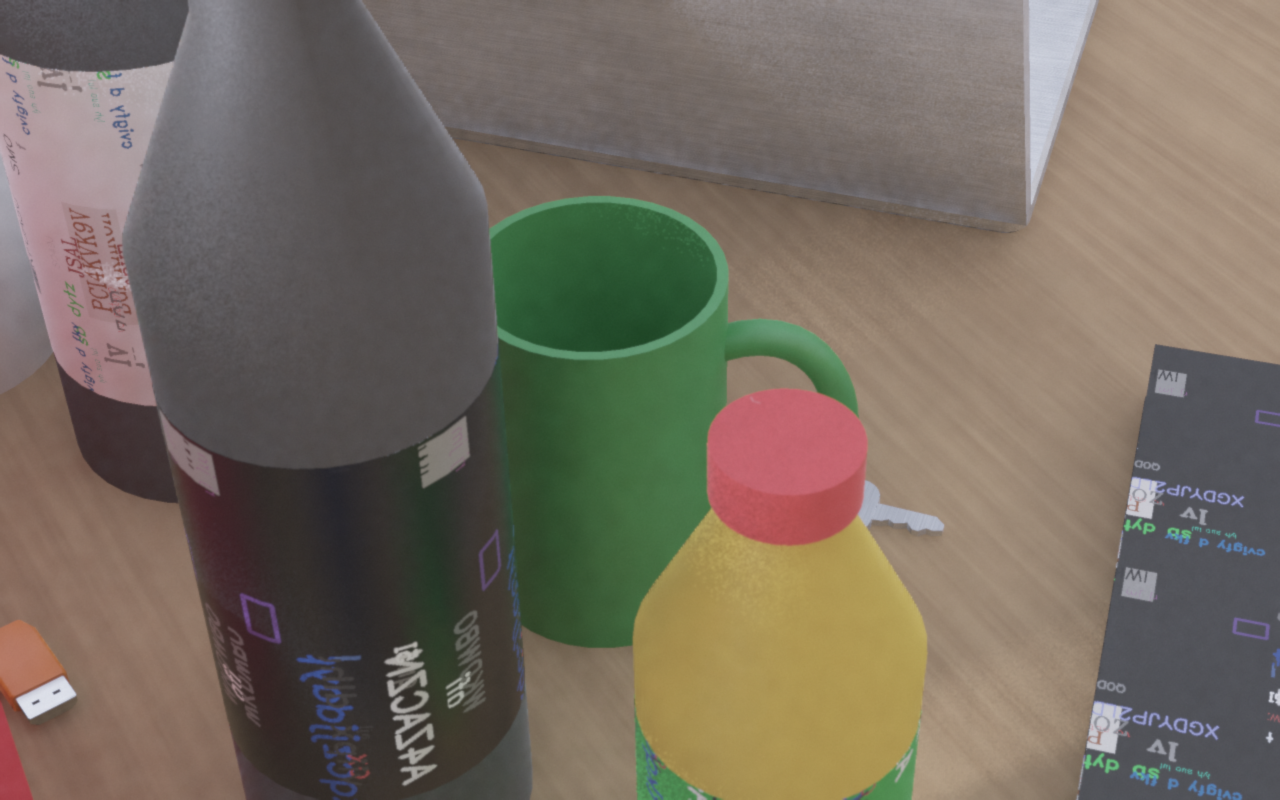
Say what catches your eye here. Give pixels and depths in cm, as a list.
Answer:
- bottle (779, 625): 39.3 cm

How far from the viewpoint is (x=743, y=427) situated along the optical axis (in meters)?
0.390

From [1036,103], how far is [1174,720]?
31.2 cm

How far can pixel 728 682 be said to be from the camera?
1.307ft

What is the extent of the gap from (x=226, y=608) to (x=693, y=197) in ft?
1.093

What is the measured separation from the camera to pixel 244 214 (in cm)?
39.5

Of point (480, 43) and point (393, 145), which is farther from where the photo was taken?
point (480, 43)

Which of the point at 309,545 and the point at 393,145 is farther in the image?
the point at 309,545

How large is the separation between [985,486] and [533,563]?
151mm

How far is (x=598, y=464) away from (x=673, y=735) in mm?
140

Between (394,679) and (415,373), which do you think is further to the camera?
(394,679)

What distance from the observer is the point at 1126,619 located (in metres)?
0.562

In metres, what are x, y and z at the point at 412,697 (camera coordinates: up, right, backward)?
(-0.069, -0.053, -0.477)

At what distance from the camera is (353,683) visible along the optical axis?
469 millimetres

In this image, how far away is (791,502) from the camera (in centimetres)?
37.7

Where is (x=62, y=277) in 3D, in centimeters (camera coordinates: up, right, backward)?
(3.5, -16.5, -58.9)

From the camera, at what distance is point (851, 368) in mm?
680

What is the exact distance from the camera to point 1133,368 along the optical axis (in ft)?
2.223
